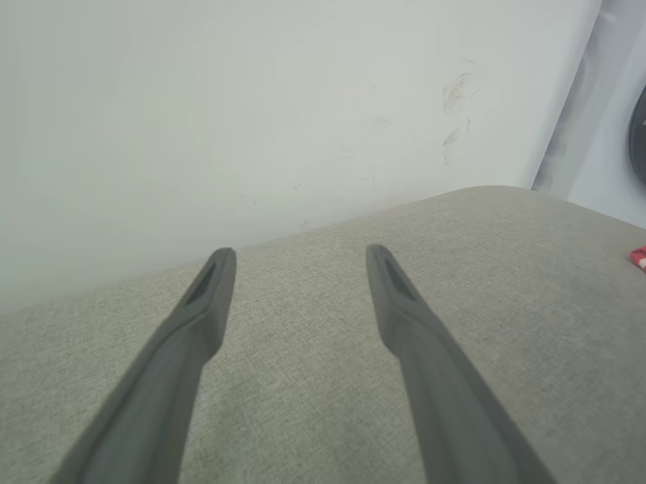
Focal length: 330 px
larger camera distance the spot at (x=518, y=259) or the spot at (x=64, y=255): the spot at (x=64, y=255)
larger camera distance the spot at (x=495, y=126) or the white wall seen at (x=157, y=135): the spot at (x=495, y=126)
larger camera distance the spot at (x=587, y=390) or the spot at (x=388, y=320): the spot at (x=587, y=390)
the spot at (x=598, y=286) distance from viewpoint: 26.5 centimeters
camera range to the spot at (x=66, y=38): 28.0 centimeters
